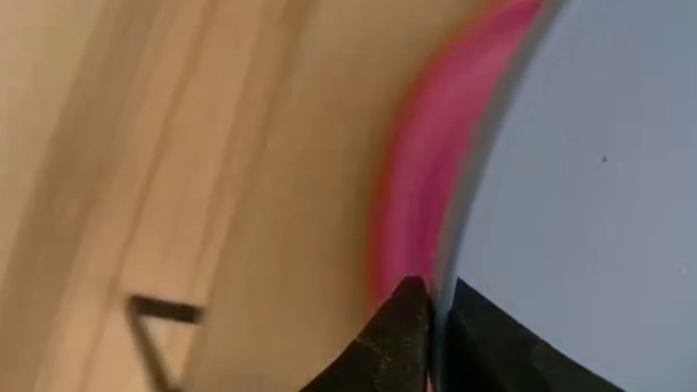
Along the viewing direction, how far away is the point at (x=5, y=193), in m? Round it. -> 0.27m.
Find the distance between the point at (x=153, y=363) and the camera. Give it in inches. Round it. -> 12in.
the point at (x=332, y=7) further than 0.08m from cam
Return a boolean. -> True
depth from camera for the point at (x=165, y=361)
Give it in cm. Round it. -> 32cm.
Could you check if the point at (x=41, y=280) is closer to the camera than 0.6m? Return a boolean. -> True
